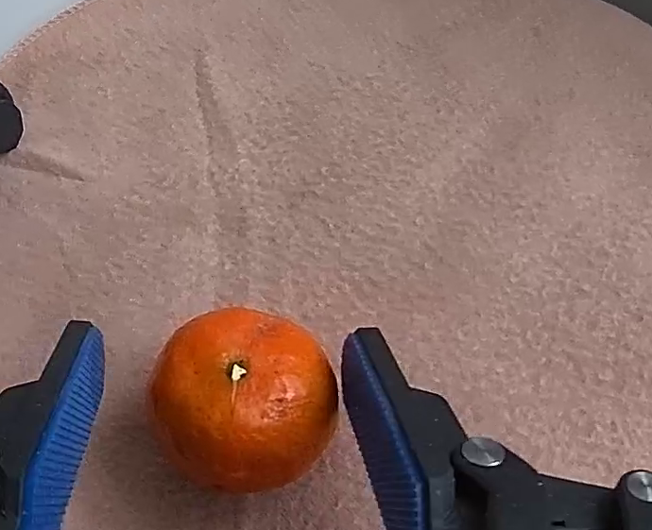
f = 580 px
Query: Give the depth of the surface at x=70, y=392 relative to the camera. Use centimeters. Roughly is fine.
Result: Approx. 9 cm.
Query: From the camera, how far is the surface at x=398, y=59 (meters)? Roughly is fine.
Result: Approx. 0.19 m.
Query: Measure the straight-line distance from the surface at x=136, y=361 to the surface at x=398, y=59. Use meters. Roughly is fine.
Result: Approx. 0.13 m.
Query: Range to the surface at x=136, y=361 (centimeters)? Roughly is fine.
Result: Approx. 14 cm.
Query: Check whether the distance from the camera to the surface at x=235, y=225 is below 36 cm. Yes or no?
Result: Yes.
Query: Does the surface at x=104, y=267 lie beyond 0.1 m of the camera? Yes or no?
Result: Yes.
